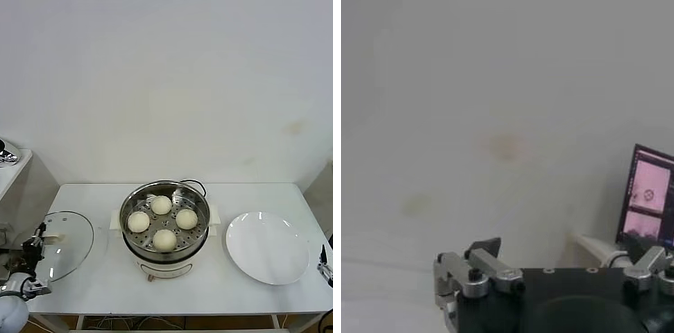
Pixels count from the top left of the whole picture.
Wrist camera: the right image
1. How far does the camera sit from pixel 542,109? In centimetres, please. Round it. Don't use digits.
seventy-two centimetres
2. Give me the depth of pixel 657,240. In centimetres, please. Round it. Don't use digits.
seventy centimetres
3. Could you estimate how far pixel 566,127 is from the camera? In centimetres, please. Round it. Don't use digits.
seventy-three centimetres
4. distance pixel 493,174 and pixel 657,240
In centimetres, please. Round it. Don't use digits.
forty-three centimetres
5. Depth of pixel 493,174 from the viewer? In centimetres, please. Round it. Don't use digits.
seventy-one centimetres
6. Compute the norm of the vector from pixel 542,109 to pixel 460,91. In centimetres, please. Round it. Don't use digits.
nineteen centimetres
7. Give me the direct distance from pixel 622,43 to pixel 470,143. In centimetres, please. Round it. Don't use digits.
forty-seven centimetres
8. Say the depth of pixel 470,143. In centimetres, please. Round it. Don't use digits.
sixty-nine centimetres
